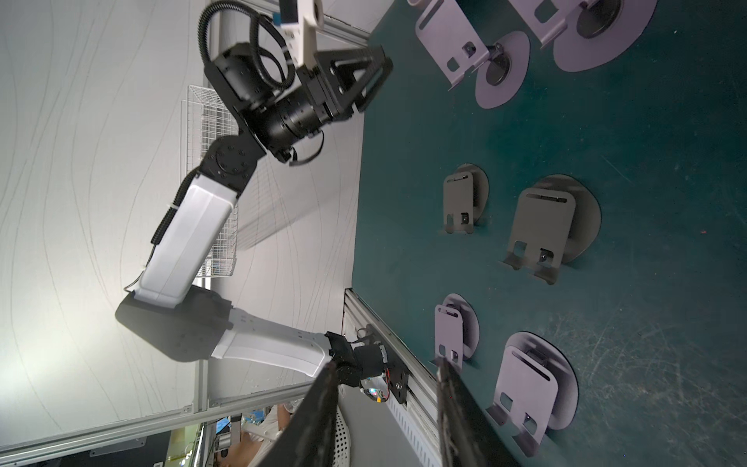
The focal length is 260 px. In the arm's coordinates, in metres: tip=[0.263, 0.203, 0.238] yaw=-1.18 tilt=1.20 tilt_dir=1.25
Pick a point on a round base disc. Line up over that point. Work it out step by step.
Round base disc: pixel (470, 326)
Where the gripper would land: (667, 330)
Error right in the picture ≈ -0.202 m
Error up in the picture ≈ -0.024 m
Picture right, in the arm's axes = (cos(yaw), sin(yaw)) = (cos(-1.18), sin(-1.18)) = (0.381, -0.925)
Picture up, in the arm's axes = (-sin(yaw), cos(yaw)) = (0.925, 0.381)
Move = error right × picture right + error up × picture up = -0.202 × (0.381, -0.925) + (-0.024) × (0.925, 0.381) = (-0.099, 0.178) m
New position = tip + move = (0.263, 0.203) + (-0.099, 0.178) = (0.164, 0.381) m
Length of the move = √((-0.099)² + 0.178²) = 0.204 m
Already lined up (within 0.02 m)? 0.204 ≥ 0.02, so no
